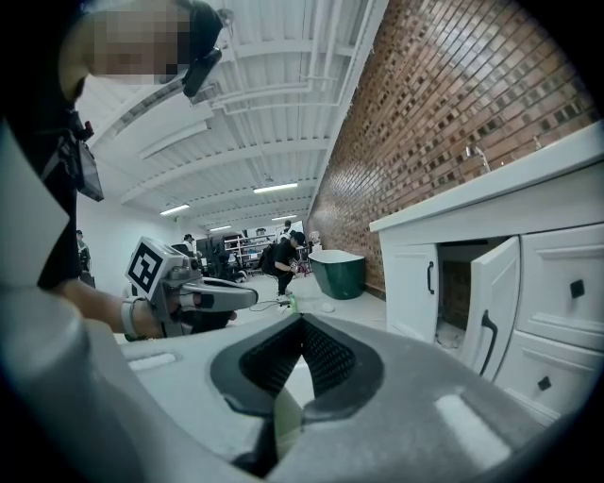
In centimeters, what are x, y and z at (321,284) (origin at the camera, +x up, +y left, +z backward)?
(-71.5, -29.2, -226.2)

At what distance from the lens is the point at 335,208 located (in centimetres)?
283.2

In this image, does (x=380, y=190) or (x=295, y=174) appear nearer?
(x=380, y=190)

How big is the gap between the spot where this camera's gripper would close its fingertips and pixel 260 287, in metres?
3.583

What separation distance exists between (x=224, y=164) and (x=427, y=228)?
12.414 ft

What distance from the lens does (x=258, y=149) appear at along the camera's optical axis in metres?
2.562

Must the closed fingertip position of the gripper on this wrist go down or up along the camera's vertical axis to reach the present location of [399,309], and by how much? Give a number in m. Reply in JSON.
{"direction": "down", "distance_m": 0.296}

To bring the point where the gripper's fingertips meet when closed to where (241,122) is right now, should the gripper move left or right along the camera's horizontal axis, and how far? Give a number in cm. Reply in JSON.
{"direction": "left", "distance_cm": 104.3}

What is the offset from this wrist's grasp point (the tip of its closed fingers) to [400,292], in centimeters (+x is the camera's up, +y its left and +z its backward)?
(-20.0, -47.8, -48.4)

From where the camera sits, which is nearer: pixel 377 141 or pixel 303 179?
pixel 377 141

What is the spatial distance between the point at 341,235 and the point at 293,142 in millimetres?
2132

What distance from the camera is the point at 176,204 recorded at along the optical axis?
4.035 meters

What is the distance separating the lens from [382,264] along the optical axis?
146.9 centimetres

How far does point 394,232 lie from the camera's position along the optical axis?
611mm

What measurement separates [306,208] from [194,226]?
5200 millimetres

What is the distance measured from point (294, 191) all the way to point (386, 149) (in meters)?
4.234

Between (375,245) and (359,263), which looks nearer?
(375,245)

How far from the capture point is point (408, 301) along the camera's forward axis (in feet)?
1.758

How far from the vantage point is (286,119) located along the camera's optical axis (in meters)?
2.019

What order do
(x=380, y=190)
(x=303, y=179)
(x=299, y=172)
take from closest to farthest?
(x=380, y=190) → (x=299, y=172) → (x=303, y=179)

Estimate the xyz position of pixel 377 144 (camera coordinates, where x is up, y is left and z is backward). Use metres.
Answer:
(0.974, -0.745, -1.188)

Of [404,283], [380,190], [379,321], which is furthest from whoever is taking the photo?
[380,190]

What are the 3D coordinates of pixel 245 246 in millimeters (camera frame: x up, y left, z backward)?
(-257, 2511, -5945)

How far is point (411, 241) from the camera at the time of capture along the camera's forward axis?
507mm

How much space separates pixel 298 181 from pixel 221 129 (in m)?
2.681

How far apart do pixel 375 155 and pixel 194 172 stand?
3830 mm

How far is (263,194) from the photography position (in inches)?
192.67
